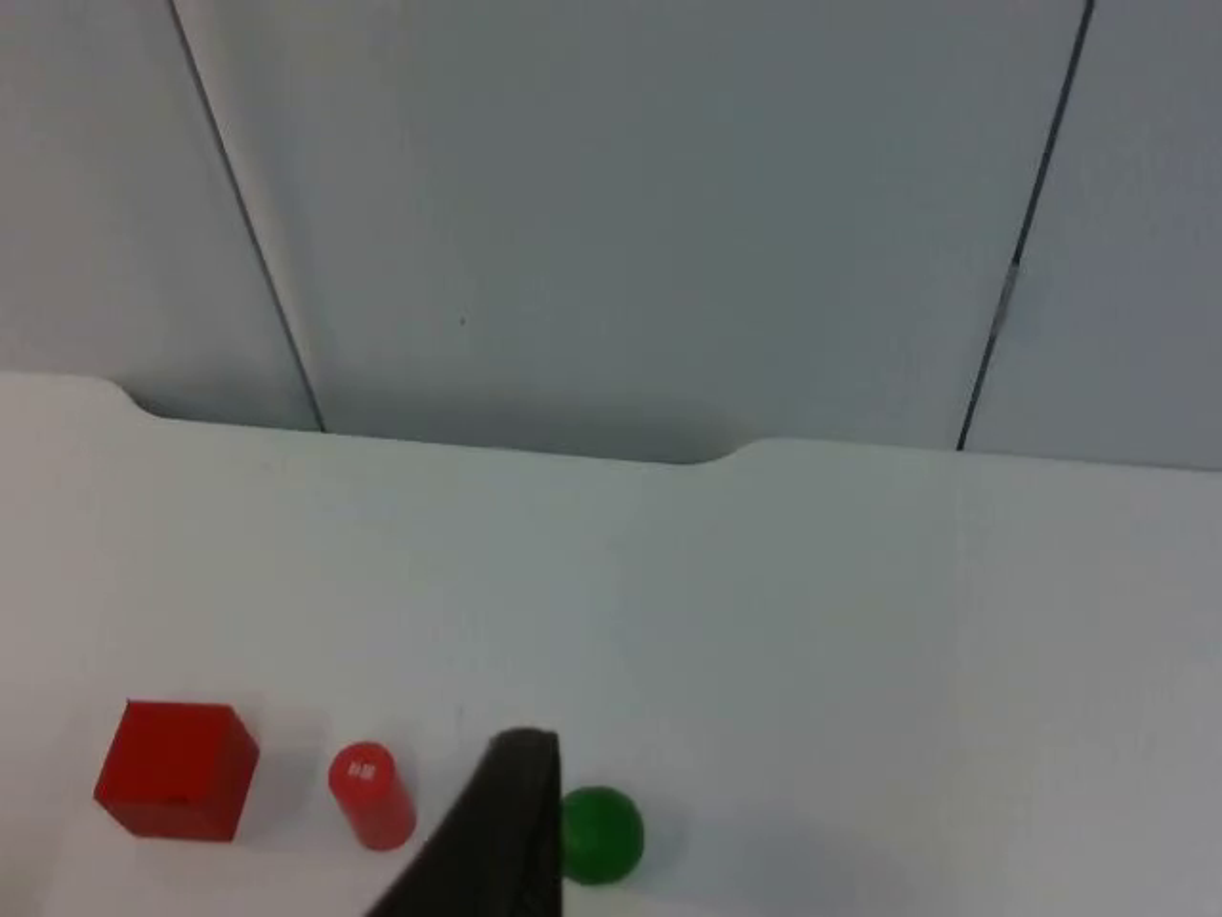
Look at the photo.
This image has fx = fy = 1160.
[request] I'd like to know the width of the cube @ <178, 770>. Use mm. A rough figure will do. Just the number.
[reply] 68
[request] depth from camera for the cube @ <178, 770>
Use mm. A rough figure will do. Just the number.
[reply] 525
